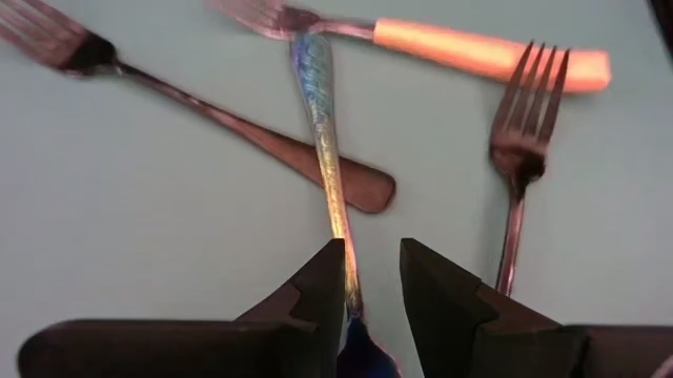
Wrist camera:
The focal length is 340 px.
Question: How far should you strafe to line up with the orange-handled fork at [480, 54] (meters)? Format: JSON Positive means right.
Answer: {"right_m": 0.057}

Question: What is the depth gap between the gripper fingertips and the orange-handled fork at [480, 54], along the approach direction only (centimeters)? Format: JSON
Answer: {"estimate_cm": 7.7}

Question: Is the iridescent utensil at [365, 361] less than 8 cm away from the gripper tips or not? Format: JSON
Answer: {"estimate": true}

